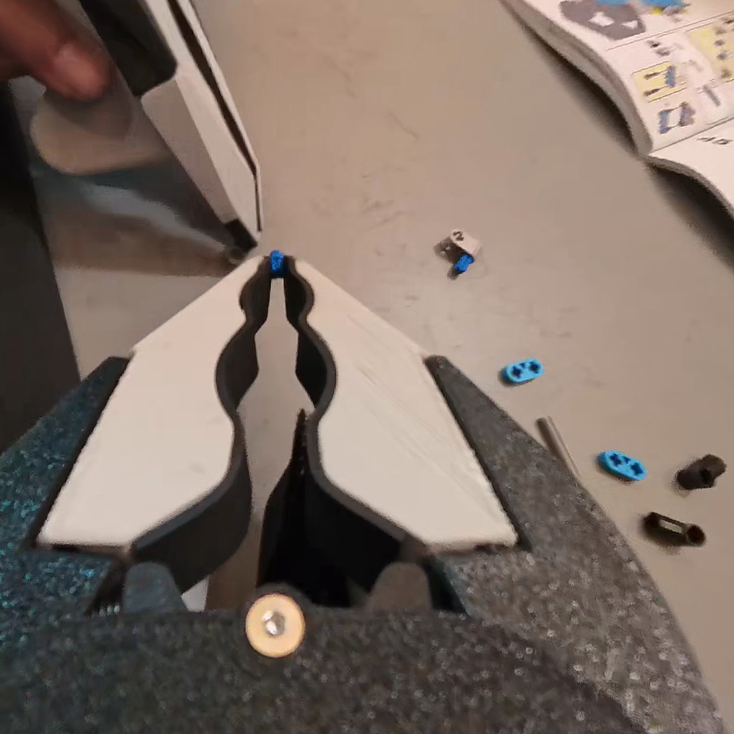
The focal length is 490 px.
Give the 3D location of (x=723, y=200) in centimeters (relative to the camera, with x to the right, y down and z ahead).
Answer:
(15.8, -8.0, 25.0)

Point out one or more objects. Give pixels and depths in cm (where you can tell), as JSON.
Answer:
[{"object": "small blue pin", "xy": [276, 263]}, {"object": "open instruction booklet", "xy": [644, 31], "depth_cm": 27.4}]

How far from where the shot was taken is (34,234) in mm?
153

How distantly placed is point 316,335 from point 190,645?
61 mm

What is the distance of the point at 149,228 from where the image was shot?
0.578ft

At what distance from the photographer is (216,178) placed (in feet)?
0.473

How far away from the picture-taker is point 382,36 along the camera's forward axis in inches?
9.59

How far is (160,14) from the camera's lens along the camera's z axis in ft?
0.379

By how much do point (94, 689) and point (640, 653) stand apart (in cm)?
5.7

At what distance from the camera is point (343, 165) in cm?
21.3

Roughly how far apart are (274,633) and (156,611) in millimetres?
14

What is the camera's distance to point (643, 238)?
0.249 metres

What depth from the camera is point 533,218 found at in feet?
0.770

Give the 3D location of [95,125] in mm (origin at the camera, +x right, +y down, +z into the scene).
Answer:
(-86, -76, 133)

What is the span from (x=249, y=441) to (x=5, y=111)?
0.163 meters
